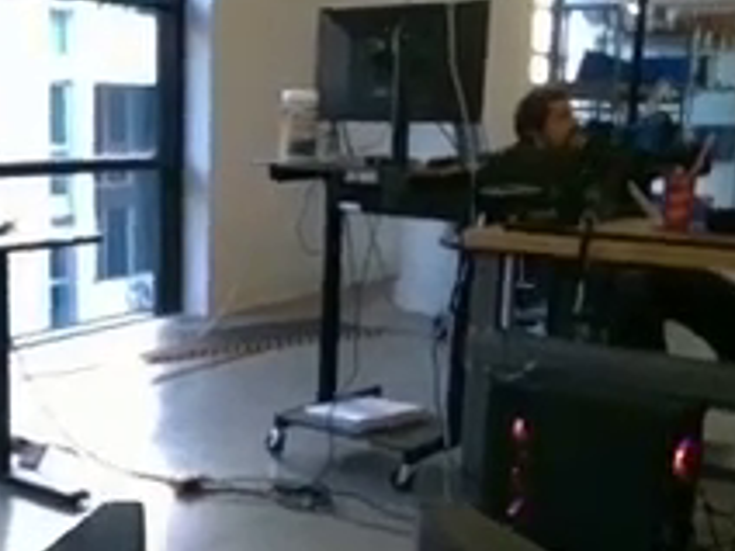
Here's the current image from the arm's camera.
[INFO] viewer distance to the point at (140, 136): 563 cm
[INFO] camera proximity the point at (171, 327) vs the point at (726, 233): The point at (726, 233)
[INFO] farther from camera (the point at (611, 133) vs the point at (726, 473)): The point at (611, 133)
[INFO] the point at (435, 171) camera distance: 343 cm
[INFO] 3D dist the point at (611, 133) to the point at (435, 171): 59 cm
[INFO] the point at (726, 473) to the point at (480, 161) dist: 114 cm
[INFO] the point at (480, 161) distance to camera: 354 cm
